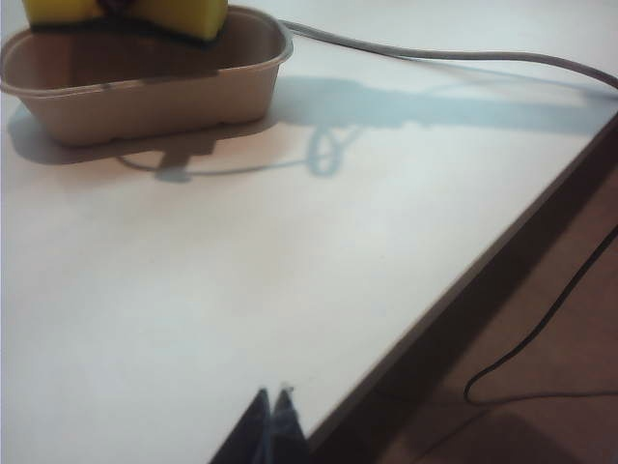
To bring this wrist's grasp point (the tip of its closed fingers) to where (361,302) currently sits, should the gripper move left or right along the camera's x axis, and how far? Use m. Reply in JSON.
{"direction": "right", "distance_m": 0.031}

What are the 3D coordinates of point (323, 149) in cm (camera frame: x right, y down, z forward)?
(0.5, -5.7, 30.0)

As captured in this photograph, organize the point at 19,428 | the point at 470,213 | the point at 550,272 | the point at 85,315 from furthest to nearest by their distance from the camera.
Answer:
the point at 550,272, the point at 470,213, the point at 85,315, the point at 19,428

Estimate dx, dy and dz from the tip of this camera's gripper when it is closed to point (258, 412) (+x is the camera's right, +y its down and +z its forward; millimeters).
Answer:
(-3, -2, -6)

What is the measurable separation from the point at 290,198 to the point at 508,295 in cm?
87.8

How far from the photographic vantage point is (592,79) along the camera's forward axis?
383 millimetres

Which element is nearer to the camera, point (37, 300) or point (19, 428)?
point (19, 428)

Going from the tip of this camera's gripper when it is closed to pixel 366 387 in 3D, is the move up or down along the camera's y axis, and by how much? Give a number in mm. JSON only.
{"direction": "down", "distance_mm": 29}

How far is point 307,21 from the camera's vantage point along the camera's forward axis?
0.44 m

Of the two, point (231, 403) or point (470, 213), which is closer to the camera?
point (231, 403)

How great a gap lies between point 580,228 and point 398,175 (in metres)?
1.07

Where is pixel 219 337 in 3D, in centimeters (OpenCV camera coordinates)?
(-4.4, 4.7, 19.9)

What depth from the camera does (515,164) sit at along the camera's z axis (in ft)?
0.97

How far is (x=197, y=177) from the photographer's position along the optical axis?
27.5 centimetres

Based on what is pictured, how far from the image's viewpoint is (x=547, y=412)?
810 millimetres

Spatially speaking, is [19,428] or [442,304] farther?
[442,304]

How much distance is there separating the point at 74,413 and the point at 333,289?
121mm

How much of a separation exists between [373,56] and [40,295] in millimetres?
323

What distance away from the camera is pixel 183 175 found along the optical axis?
0.905 feet

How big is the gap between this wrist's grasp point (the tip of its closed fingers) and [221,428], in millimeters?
91

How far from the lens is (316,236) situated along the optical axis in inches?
9.62

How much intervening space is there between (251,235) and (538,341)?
864mm

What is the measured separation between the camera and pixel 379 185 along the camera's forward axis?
276 mm

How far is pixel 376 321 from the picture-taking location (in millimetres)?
208

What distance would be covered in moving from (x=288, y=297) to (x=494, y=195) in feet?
0.48

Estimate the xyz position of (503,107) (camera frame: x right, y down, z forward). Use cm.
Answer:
(14.6, -9.8, 34.5)

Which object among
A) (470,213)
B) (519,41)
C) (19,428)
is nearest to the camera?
(19,428)
